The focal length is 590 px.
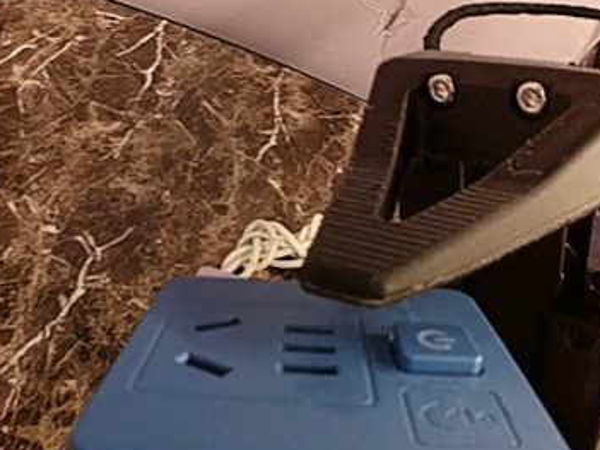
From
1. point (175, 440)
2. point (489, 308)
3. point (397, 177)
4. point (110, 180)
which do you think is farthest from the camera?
point (110, 180)

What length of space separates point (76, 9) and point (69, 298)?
1.459 feet

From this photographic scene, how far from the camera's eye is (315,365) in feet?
0.253

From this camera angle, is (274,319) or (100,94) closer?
(274,319)

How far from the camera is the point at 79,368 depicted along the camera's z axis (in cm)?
42.6

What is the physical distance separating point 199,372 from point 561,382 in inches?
4.54

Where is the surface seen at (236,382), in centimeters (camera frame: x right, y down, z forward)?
(-0.8, 2.0, 7.2)

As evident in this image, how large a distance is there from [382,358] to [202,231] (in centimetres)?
49.0

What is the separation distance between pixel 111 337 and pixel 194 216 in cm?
15.7

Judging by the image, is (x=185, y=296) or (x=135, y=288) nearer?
(x=185, y=296)

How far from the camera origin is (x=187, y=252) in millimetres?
536

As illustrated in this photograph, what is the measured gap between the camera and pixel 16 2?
679mm

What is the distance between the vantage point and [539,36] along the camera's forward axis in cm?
75.2

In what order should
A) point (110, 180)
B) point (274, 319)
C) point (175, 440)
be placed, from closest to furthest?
point (175, 440)
point (274, 319)
point (110, 180)

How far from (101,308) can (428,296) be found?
41.7 cm

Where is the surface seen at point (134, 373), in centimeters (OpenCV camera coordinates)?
(-2.1, 1.9, 7.2)

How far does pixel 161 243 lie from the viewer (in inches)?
20.88

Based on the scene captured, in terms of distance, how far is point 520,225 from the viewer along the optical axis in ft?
0.306

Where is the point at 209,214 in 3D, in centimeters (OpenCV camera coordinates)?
(-8.9, -1.0, 57.4)

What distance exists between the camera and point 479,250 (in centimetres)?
9.0

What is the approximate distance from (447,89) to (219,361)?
0.271ft

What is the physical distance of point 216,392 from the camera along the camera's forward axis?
70 millimetres

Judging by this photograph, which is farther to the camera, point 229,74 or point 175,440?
point 229,74
